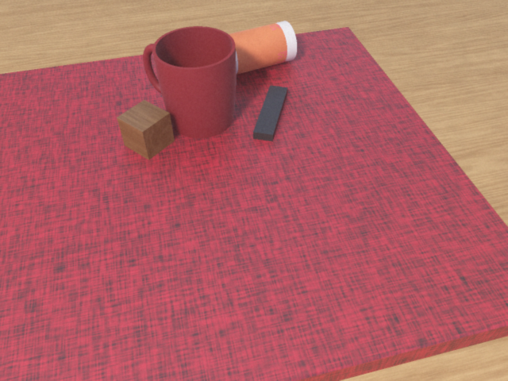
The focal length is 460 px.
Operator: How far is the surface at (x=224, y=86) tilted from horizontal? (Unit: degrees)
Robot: 88
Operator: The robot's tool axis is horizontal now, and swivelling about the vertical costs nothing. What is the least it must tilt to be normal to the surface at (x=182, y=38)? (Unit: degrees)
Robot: 0
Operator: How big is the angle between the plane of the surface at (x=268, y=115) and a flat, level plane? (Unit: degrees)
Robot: 0
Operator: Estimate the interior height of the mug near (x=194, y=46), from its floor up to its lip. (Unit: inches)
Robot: 3.8
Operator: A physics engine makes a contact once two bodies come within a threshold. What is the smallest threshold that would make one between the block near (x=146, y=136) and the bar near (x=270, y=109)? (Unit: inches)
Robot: 3.7
